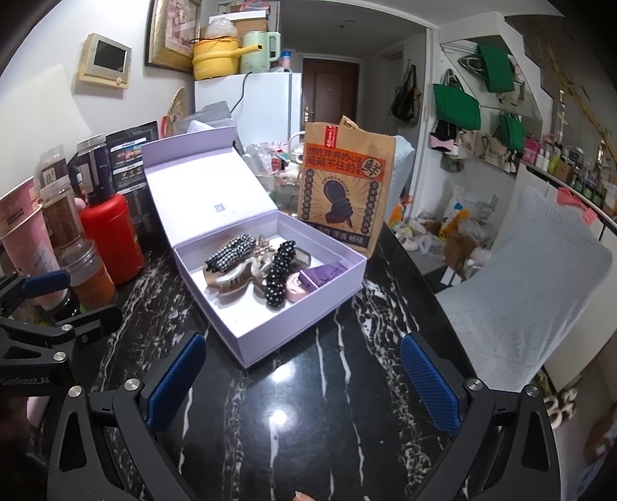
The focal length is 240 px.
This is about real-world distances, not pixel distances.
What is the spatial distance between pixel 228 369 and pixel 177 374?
0.633ft

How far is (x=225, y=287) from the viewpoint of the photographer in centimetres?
32.2

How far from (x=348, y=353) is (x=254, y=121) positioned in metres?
1.046

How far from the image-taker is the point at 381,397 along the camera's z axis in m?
0.225

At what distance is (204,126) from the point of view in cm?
55.5

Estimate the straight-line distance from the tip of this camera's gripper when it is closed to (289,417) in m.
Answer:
0.146

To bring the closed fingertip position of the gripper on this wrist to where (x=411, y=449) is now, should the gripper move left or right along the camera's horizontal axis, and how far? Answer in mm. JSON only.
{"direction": "right", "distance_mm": 109}

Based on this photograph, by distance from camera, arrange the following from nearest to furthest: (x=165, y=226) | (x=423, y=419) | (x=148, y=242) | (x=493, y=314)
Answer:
(x=423, y=419), (x=165, y=226), (x=148, y=242), (x=493, y=314)

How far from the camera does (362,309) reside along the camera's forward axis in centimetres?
33.6

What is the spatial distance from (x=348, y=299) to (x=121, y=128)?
799mm

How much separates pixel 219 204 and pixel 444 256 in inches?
72.40

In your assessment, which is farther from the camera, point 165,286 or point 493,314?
point 493,314

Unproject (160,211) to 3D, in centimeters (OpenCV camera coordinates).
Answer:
(-25.6, -9.3, 36.2)

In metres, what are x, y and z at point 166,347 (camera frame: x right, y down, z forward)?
(-0.182, 0.111, 0.262)

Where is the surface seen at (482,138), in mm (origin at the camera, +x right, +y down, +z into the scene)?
(1663, -1167, 1515)

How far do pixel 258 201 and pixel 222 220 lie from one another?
90mm

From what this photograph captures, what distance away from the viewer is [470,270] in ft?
4.311

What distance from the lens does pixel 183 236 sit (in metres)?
0.360

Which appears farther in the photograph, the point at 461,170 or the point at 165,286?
the point at 461,170

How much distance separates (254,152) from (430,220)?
193.6 centimetres

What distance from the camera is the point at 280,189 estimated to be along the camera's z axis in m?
0.522

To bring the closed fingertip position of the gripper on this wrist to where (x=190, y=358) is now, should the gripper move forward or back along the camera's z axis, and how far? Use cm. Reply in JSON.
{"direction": "back", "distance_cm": 3.9}

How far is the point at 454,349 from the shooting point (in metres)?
0.270

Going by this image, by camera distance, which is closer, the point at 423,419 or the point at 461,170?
the point at 423,419

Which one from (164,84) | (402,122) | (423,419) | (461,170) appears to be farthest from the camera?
(402,122)

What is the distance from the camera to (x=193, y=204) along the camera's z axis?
394 mm

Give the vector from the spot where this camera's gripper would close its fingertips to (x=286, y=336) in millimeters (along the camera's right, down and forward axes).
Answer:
(-22, 52, 150)
